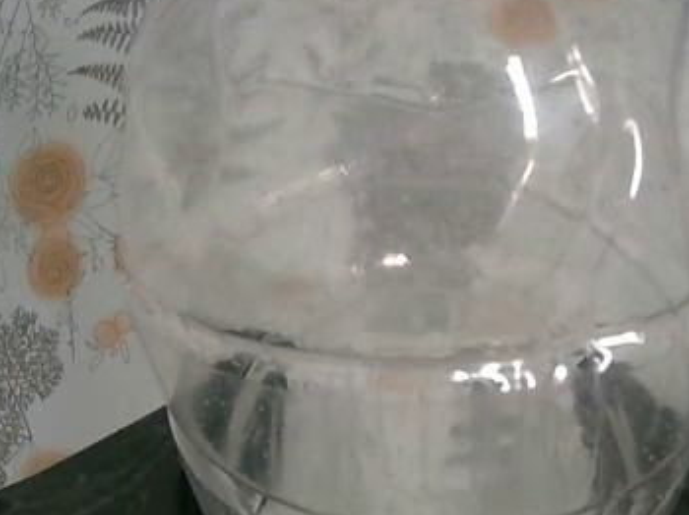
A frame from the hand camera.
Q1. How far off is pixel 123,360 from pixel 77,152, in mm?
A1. 103 millimetres.

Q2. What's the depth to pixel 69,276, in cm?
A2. 37.5 centimetres.

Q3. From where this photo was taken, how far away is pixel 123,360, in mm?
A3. 363 millimetres.

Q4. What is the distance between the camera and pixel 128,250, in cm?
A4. 36.8 centimetres.

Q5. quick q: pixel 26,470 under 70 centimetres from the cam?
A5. Yes.

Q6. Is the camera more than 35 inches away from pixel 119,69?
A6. No.

